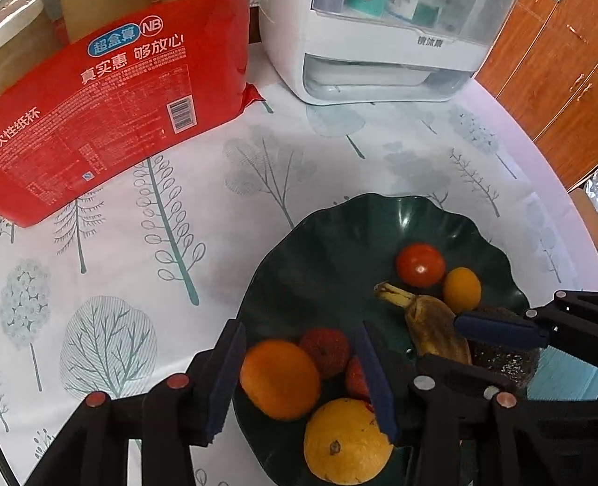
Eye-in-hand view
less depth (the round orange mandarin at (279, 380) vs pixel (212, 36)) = round orange mandarin at (279, 380)
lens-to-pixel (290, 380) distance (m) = 0.136
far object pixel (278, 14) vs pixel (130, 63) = pixel (278, 14)
